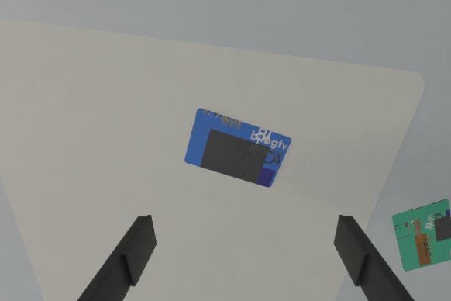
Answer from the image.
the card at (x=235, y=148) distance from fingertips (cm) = 8.1
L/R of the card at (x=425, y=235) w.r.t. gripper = right
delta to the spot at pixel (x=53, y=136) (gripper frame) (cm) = left: 17.2 / up: 2.7 / forward: 8.3
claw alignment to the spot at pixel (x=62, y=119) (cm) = left: 16.0 / up: 4.2
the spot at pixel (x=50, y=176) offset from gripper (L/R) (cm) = left: 19.0
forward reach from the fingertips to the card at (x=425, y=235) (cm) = 7.7
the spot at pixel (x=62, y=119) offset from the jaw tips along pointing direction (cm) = 8.3
